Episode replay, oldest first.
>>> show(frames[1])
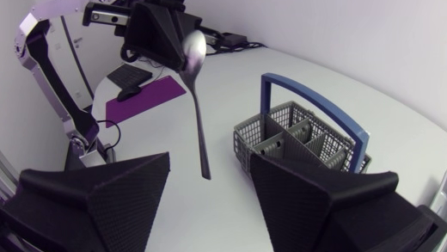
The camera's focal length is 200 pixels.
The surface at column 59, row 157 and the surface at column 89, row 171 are 219cm apart.
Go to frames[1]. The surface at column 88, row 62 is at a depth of 218cm.
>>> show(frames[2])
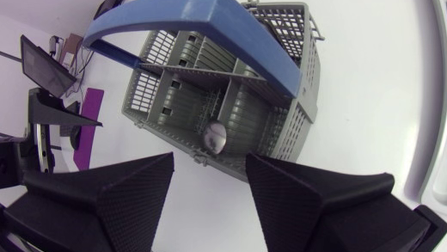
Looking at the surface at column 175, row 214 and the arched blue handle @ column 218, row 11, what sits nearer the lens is the arched blue handle @ column 218, row 11.
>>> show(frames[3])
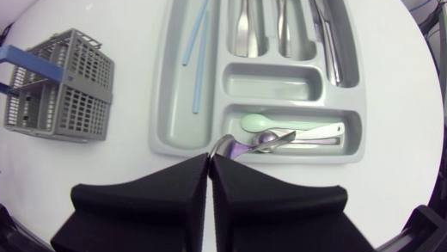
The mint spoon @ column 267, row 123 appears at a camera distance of 25cm.
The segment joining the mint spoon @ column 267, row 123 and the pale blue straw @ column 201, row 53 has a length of 14cm.
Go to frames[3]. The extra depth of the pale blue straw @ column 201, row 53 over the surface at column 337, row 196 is 24cm.
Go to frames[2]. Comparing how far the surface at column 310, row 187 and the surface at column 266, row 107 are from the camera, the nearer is the surface at column 310, row 187.
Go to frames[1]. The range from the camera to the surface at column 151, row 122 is 63cm.
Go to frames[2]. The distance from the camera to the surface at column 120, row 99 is 50cm.
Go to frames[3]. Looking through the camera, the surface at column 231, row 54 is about 23cm away.
